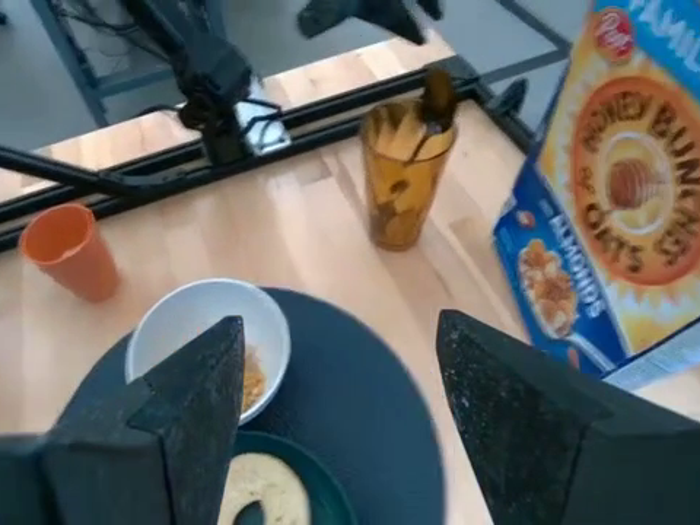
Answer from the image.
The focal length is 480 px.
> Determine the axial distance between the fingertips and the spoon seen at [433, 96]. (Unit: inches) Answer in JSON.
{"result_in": 14.2}
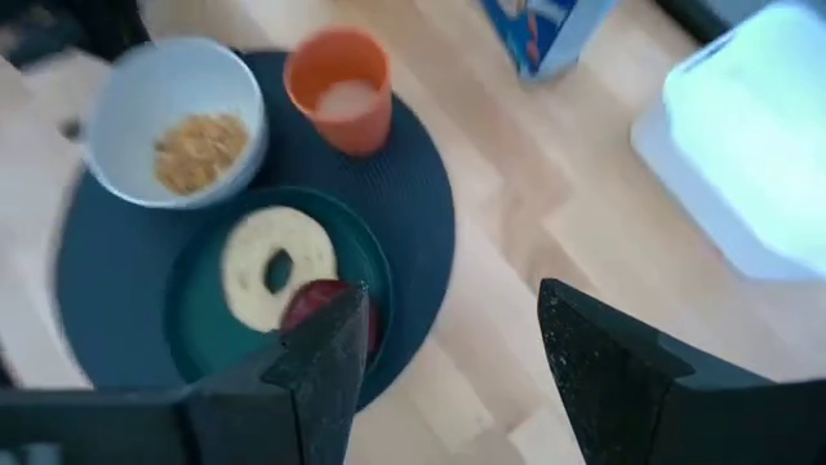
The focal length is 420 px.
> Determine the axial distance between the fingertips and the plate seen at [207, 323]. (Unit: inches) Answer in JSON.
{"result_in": 8.9}
